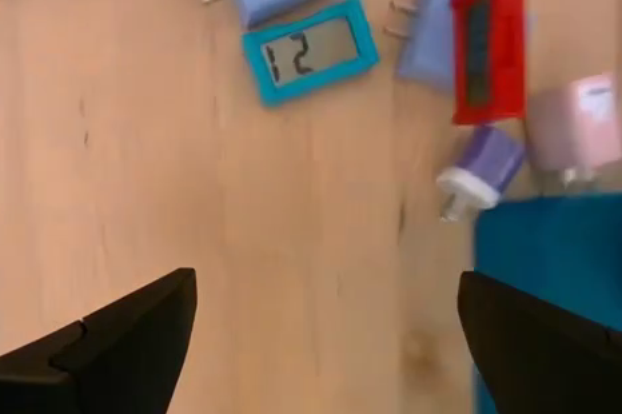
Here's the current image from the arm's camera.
Which way must the camera pan, right or left, for the small lilac plug seen at x=479, y=182 to leave the frame without ever passing the middle? left
Once the picture is given a quarter turn to the right, is the pink plug block seen at x=577, y=119 positioned lower or higher than the small lilac plug seen at x=479, y=182? lower
In photo terms, if a rope tied to the pink plug block seen at x=577, y=119 is pulled rightwards, does the pink plug block seen at x=577, y=119 move away from the centre or toward the centre? away from the centre
